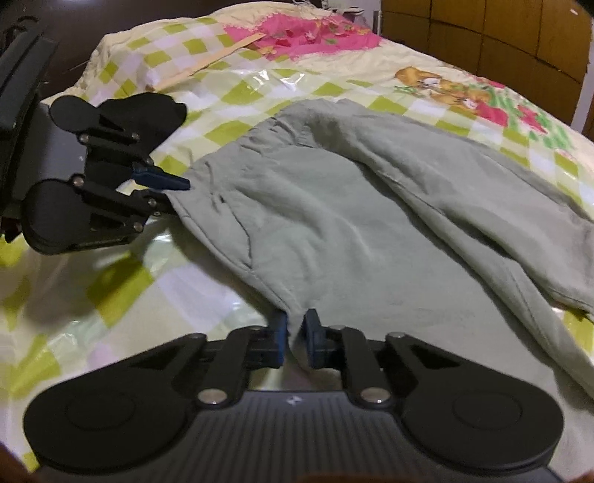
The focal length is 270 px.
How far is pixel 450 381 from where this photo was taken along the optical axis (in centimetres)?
5.5

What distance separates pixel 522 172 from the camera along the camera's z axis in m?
0.249

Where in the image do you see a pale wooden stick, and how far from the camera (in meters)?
(206, 60), 0.546 meters

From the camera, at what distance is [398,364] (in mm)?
71

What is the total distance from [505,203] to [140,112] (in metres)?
0.462

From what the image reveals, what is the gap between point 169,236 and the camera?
21.0 cm

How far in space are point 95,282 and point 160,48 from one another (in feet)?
2.044

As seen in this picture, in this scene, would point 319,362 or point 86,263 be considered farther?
point 86,263

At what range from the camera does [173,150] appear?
309mm

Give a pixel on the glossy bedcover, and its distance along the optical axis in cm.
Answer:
[93,290], 17.8 cm

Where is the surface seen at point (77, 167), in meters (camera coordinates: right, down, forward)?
(-0.138, -0.053, 0.134)

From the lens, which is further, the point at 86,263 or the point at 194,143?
the point at 194,143

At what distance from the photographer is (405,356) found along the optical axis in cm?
7.2

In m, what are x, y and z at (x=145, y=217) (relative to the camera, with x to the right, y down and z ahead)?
(-0.106, -0.023, 0.180)

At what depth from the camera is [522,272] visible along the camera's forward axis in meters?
0.134

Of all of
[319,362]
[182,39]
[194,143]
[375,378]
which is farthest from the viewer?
[182,39]

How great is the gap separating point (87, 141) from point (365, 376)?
0.212 metres

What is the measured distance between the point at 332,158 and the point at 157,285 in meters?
0.191

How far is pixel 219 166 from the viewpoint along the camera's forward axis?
9.64 inches
